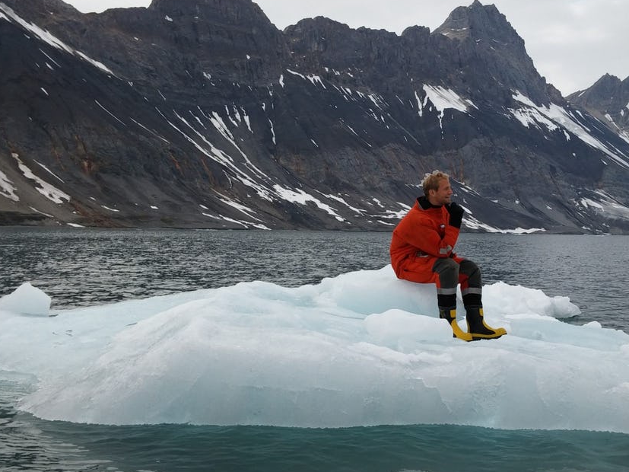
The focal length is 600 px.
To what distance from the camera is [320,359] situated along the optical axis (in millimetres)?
9091

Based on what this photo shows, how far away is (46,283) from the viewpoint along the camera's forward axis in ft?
126

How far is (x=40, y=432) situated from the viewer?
29.9 ft

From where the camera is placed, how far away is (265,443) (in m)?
8.69

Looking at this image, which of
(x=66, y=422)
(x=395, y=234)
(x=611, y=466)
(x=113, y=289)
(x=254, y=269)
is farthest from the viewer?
(x=254, y=269)

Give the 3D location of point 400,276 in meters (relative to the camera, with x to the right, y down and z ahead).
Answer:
(1.80, 0.85, 12.29)

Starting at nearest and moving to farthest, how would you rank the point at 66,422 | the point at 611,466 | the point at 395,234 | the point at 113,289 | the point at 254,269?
1. the point at 611,466
2. the point at 66,422
3. the point at 395,234
4. the point at 113,289
5. the point at 254,269

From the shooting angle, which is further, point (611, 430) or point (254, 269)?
point (254, 269)

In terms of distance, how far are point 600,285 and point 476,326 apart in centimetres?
4023

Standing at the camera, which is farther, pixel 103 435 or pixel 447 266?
pixel 447 266

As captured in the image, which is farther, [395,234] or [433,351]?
[395,234]

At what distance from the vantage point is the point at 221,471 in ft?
25.7

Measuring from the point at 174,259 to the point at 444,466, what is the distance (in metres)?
54.3

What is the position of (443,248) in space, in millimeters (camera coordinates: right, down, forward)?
(2405, 236, 10885)

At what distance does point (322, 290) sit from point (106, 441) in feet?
24.3

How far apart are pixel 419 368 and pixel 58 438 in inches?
206

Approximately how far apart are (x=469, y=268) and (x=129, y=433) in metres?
6.00

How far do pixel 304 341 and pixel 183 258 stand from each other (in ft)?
177

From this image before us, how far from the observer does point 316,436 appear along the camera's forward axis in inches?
348

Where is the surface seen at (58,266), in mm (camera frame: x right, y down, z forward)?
(-19804, 2396, 49209)

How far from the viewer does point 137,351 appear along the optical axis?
31.8 ft

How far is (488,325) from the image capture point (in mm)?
11961

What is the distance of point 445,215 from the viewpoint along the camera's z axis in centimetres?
1098
